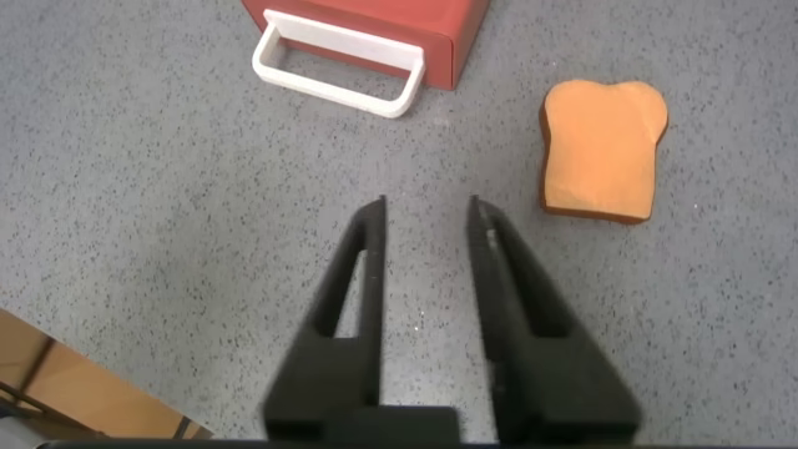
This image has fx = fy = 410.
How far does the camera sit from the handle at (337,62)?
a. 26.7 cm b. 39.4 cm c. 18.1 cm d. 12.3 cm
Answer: b. 39.4 cm
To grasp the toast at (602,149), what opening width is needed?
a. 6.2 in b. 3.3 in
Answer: b. 3.3 in
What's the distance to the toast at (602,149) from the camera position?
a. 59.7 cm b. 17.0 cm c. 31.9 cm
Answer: c. 31.9 cm
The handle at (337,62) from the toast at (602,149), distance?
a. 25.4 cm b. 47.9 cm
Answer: a. 25.4 cm
